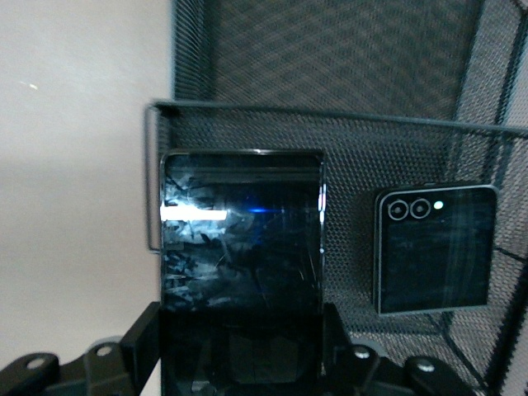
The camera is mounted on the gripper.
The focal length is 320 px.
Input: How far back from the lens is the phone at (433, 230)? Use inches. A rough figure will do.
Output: Approximately 7 inches
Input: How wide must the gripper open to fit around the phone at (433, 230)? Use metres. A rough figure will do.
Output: Approximately 0.07 metres
